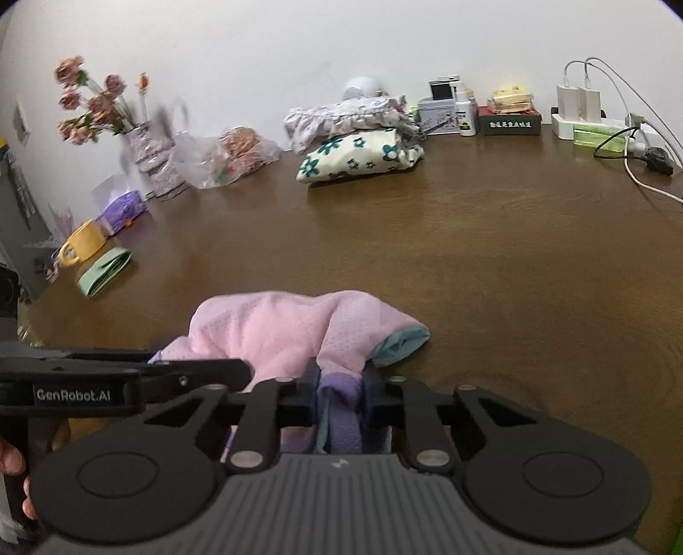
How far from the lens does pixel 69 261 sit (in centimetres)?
63.2

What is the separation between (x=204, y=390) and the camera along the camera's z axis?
0.087 meters

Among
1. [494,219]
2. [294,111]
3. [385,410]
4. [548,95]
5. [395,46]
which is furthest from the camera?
[395,46]

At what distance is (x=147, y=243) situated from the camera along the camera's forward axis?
507mm

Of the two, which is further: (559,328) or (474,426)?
(559,328)

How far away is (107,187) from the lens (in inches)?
27.35

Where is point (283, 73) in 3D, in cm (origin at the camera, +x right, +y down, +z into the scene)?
(-13.4, -49.2, 59.1)

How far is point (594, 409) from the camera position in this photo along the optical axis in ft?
0.369

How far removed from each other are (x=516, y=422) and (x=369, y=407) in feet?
0.146

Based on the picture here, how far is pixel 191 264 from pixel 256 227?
9.4 cm

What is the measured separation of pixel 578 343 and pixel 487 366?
0.058m

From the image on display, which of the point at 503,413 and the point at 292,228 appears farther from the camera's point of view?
the point at 292,228

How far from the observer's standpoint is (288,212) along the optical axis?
39.1 cm

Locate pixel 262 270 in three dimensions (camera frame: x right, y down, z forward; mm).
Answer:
(-76, -20, 297)

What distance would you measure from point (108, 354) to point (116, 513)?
0.181 metres

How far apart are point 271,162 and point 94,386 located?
65.1cm

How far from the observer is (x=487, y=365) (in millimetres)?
155

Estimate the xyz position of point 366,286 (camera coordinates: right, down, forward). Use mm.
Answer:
(17, -3, 235)

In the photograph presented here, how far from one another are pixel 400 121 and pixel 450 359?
0.322 meters

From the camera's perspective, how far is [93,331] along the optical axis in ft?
1.058

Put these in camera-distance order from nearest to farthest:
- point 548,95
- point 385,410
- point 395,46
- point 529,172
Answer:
point 385,410, point 529,172, point 548,95, point 395,46

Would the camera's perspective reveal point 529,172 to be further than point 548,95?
No

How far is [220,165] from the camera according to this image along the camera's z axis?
2.015 feet
